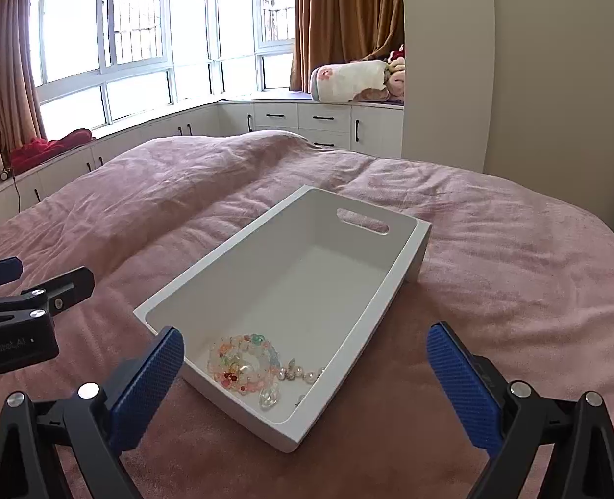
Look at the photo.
- From the camera, how far is the surface at (x=417, y=63)? Report lengths in centimetres. Answer in JSON.
- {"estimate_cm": 99.6}
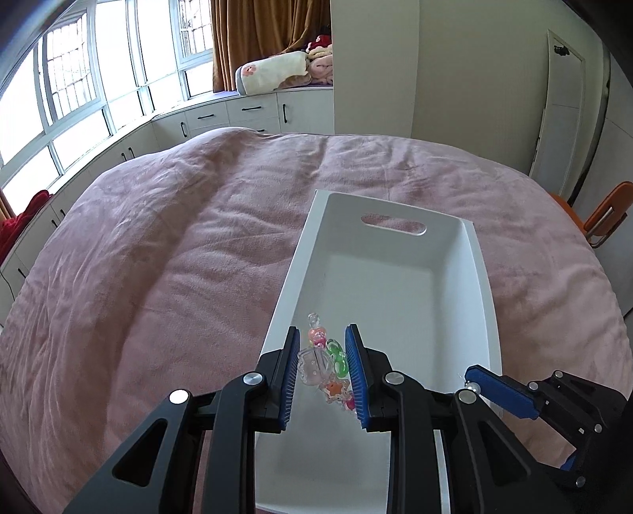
- From the camera, how far is the surface at (x=360, y=340)? Report lengths in centimetres. Answer in JSON.
- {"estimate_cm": 10.5}
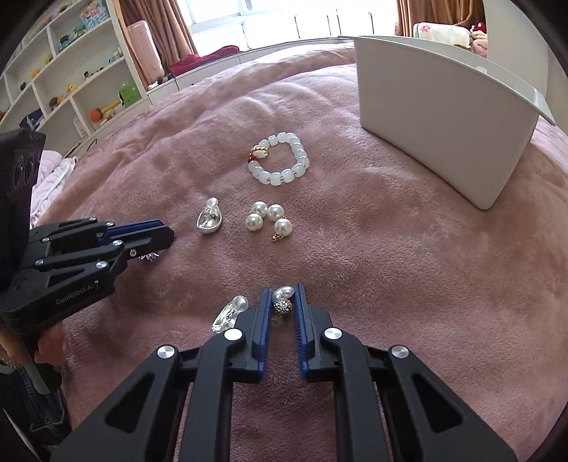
- From the camera, how far is the surface at (x=317, y=218)? Report lengths in centimetres. Answer in JSON.
- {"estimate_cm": 14.3}
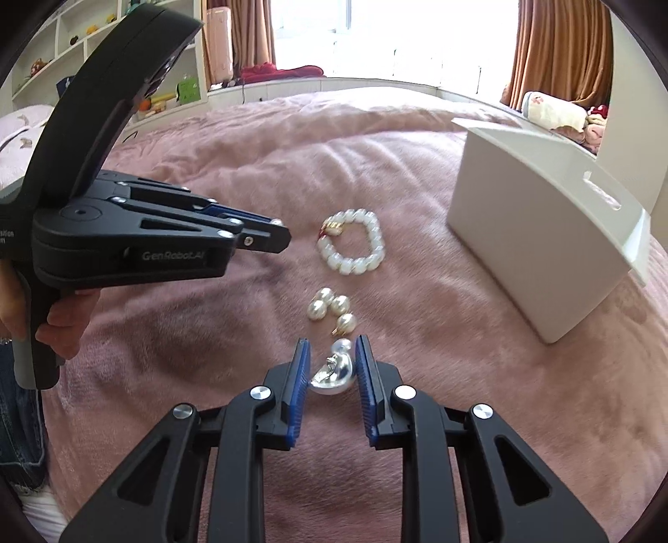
- From the camera, how far is the surface at (x=454, y=105)? Report lengths in centimetres. Answer in JSON.
- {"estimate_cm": 50.5}
